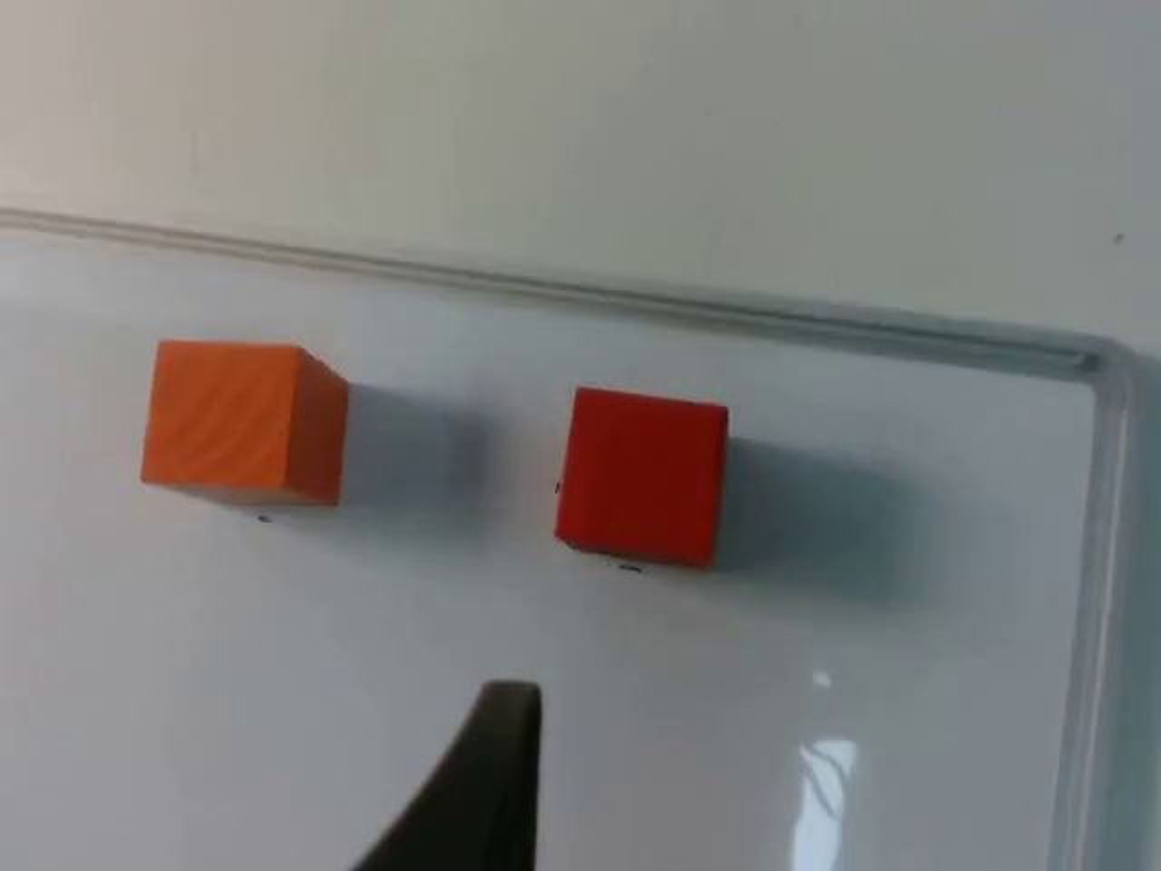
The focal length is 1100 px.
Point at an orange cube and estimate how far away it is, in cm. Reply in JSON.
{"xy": [247, 418], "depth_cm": 36.6}
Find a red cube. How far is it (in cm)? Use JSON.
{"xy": [646, 454], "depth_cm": 34.6}
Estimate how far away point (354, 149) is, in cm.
44.6
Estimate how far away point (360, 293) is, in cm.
43.0
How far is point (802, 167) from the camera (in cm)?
41.9
